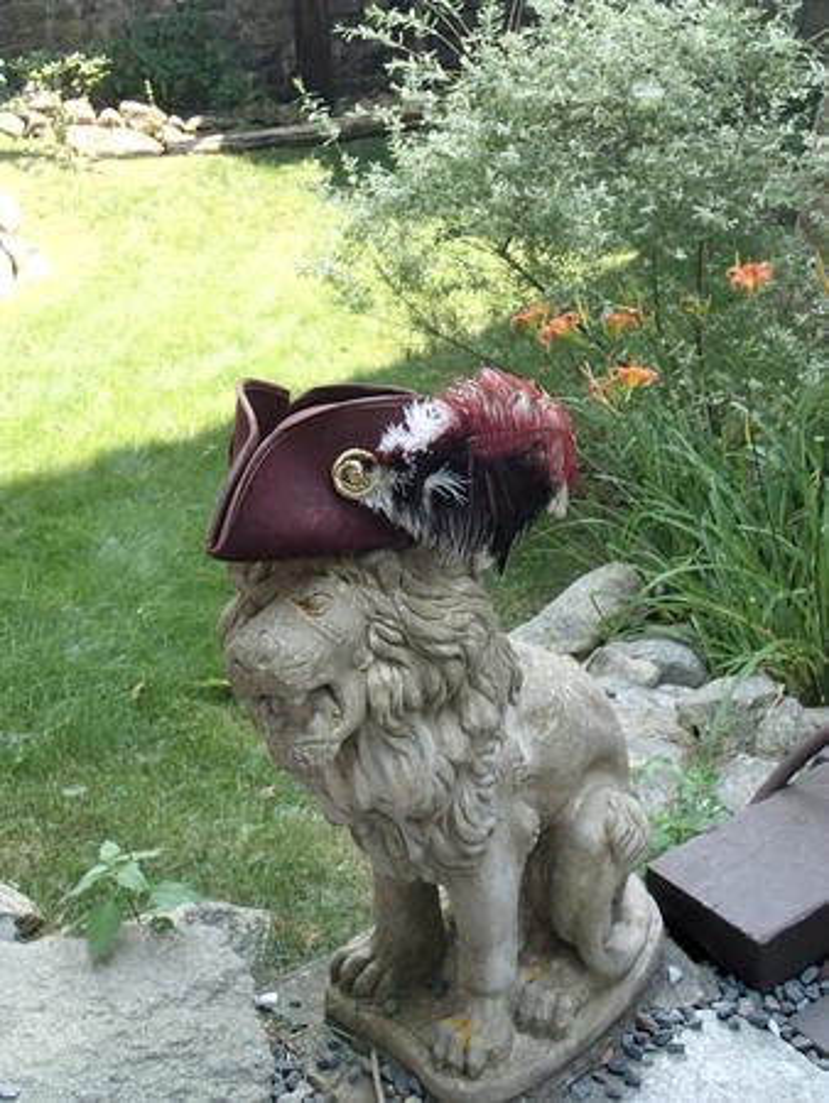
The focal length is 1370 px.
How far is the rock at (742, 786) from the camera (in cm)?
207.0
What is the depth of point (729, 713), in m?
2.165
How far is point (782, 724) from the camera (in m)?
2.175
